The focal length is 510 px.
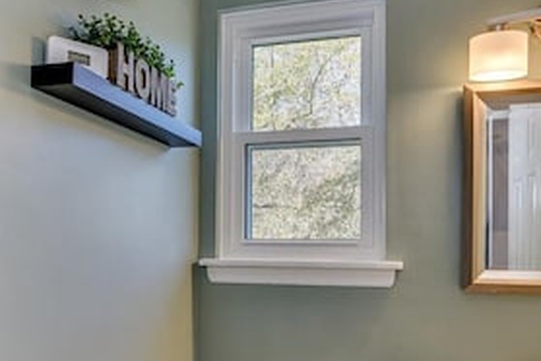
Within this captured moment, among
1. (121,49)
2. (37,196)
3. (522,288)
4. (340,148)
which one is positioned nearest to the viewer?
(37,196)

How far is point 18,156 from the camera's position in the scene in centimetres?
105

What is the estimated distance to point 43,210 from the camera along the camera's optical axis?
43.4 inches

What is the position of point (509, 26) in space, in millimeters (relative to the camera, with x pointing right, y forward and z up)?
(732, 1728, 456)

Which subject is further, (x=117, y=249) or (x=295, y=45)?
(x=295, y=45)

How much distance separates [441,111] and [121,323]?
3.97 feet

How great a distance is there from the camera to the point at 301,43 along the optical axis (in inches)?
78.2

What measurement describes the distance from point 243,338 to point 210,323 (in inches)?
5.4

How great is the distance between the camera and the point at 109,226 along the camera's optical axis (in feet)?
4.41

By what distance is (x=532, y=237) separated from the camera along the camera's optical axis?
163 centimetres

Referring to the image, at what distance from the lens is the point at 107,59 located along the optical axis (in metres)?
1.28

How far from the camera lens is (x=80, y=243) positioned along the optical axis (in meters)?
1.22

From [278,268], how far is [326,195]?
32 centimetres

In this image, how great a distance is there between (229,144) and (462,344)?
1.06 meters

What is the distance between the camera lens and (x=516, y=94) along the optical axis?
1.69 metres

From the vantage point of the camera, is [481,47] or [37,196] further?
[481,47]

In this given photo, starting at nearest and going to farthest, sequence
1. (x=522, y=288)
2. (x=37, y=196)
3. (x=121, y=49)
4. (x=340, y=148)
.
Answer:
(x=37, y=196)
(x=121, y=49)
(x=522, y=288)
(x=340, y=148)

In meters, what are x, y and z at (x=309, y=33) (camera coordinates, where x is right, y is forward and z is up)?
(0.13, 1.96, 0.50)

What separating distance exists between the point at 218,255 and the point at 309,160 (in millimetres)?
478

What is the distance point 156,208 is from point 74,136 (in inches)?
16.7

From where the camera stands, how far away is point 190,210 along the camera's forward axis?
6.07ft

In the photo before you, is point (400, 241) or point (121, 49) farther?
point (400, 241)

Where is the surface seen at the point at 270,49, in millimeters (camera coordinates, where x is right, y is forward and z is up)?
(-7, 2015, 464)
